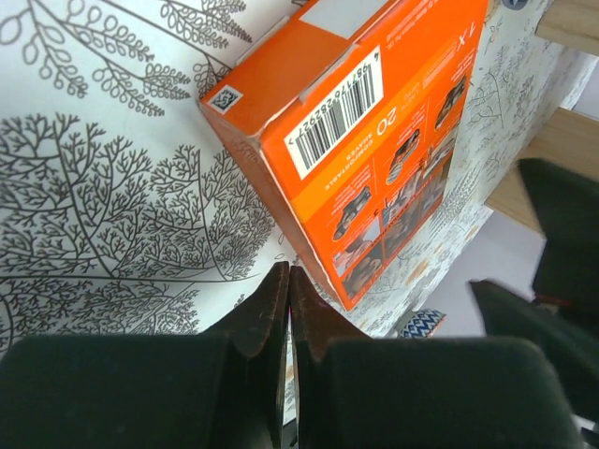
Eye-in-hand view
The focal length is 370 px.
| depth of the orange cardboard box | 0.099 metres |
